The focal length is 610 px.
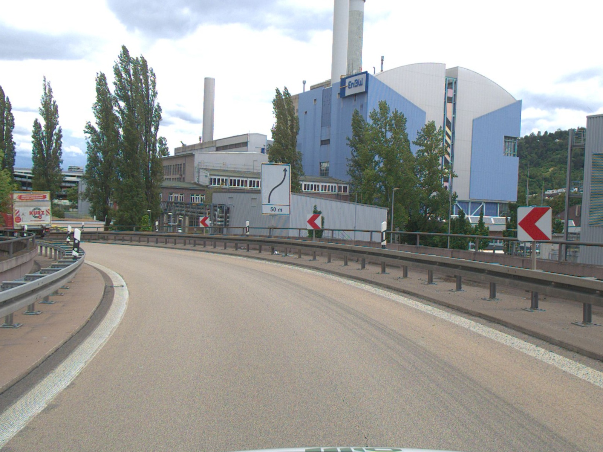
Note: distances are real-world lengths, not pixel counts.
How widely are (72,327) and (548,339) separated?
6.63 m

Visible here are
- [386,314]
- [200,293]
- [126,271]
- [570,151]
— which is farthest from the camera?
[570,151]

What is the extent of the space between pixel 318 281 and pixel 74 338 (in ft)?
24.3

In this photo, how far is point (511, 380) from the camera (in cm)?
567

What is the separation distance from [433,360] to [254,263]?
49.4 ft

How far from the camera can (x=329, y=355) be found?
7.04 m

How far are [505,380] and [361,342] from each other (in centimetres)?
233

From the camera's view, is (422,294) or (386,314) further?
(422,294)

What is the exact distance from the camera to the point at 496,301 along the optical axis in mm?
10408

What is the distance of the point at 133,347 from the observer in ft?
25.6

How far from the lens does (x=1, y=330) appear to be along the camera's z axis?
8.48 m

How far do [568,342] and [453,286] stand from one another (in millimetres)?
5653

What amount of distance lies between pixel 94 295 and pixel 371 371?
850 centimetres

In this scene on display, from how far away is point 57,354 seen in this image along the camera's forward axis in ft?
24.5

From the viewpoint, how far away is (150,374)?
644 cm

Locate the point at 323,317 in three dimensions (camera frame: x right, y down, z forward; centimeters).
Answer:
(36, 141, 979)

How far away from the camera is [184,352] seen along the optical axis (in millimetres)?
7424

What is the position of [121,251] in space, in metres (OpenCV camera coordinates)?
(-9.43, 1.29, 32.34)

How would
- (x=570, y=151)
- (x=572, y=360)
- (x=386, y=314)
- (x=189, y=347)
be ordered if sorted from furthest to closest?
(x=570, y=151) > (x=386, y=314) > (x=189, y=347) > (x=572, y=360)

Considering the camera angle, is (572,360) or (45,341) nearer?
(572,360)

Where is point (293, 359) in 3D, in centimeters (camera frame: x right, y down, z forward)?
(-10, 145, 695)

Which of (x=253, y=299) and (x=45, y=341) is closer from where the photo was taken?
(x=45, y=341)

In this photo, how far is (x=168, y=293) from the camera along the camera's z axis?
544 inches
